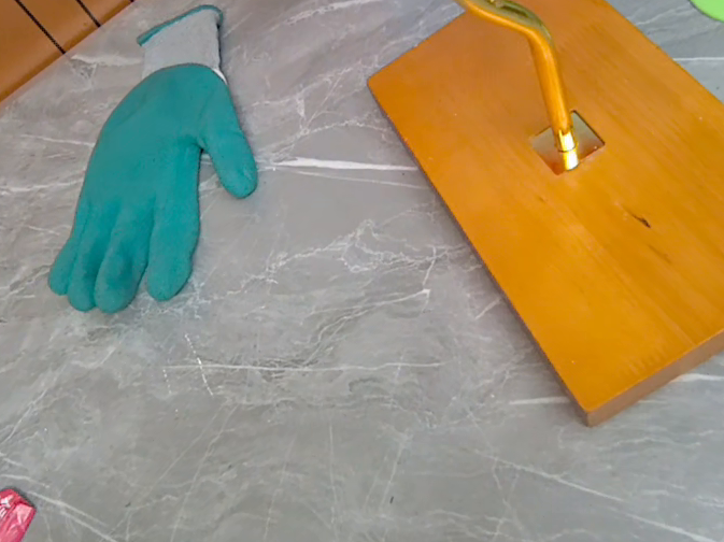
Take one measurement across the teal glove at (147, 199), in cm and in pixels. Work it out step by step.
Actual size ≈ 15.4 cm
Edges: (72, 304), (227, 90)
Apparent size = √((227 − 72)² + (304 − 90)²) = 264 px
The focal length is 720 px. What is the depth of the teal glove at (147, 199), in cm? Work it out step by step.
Depth = focal length × actual size / apparent size = 720 × 15.4 / 264 = 42.0 cm
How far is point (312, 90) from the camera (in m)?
0.450
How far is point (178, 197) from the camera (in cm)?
43.4
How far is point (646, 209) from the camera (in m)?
0.303
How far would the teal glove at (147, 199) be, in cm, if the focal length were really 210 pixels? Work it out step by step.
Depth = focal length × actual size / apparent size = 210 × 15.4 / 264 = 12.2 cm
